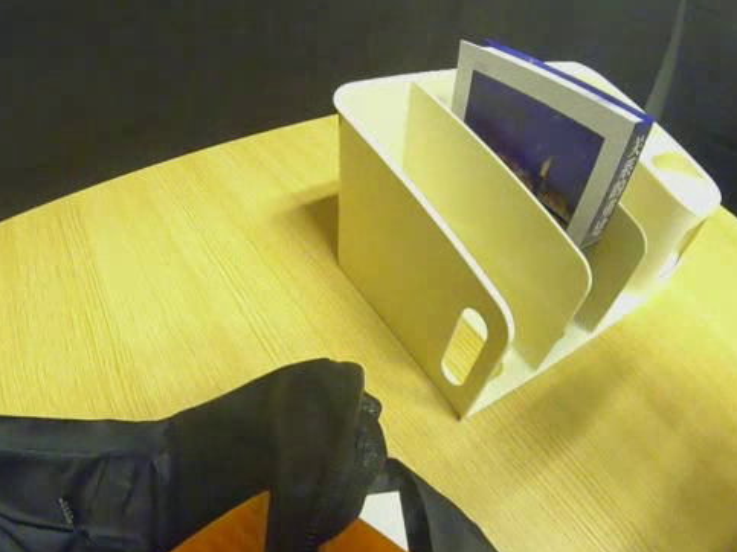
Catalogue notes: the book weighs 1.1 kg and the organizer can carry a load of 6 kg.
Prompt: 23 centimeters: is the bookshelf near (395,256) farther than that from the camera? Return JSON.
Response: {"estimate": true}

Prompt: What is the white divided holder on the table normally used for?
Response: Keeping books or files upright

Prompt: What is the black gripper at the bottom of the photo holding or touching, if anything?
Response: It seems to hold something orange and white, but it's mostly out of view

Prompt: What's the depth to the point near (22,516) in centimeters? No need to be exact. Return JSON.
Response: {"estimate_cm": 23}

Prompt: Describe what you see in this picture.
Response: A white desktop organizer with a blue and white book in one of its slots stands on a light wooden table, with something black and orange in the foreground.

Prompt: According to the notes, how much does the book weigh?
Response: The book weighs 1.1 kg.

